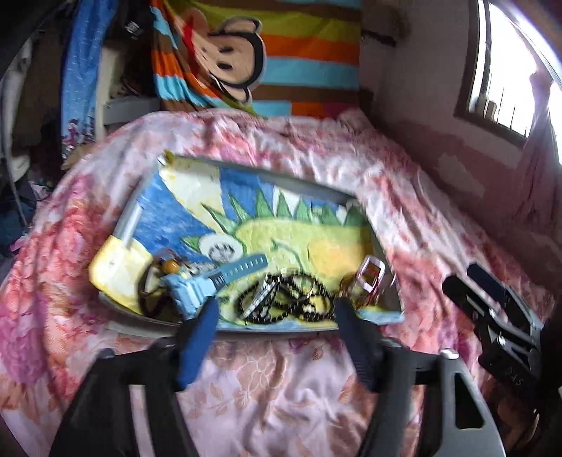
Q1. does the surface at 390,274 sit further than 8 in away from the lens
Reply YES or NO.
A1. YES.

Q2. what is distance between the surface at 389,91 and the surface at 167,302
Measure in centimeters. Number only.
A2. 198.3

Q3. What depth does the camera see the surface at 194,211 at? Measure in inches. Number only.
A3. 11.0

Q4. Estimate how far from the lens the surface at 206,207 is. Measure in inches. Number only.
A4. 11.4

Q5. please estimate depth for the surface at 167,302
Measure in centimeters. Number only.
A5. 18.5

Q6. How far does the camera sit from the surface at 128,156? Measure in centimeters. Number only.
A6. 31.3

